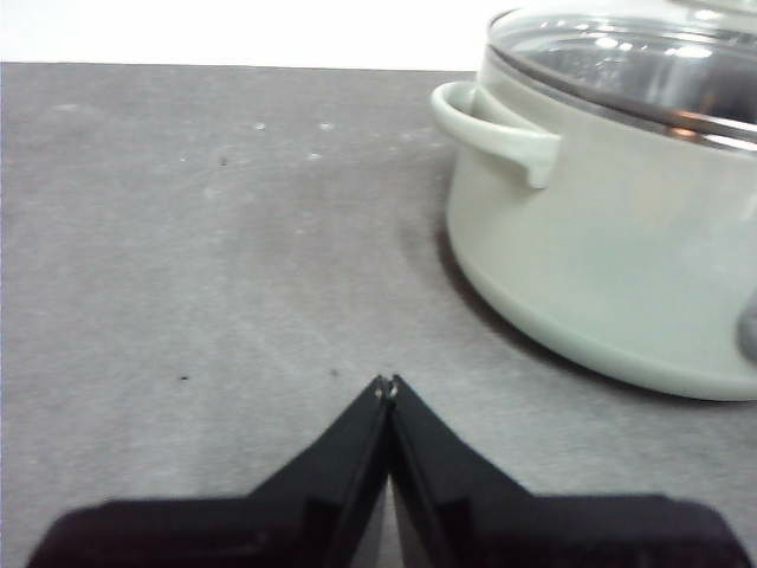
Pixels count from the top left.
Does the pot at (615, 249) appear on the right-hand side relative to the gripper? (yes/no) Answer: Yes.
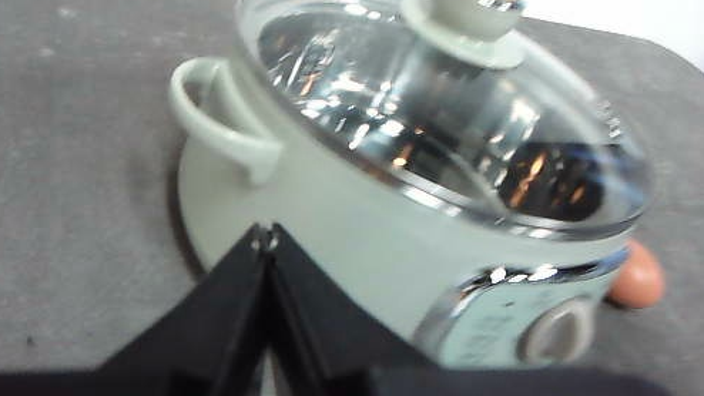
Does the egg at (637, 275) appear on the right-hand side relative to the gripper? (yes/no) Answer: Yes.
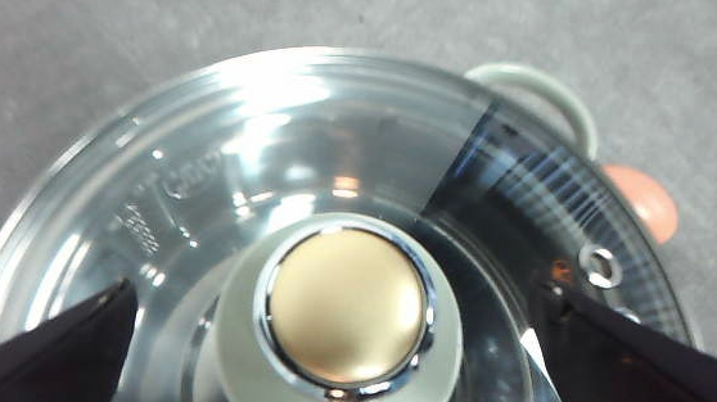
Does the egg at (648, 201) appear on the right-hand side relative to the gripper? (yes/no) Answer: Yes.
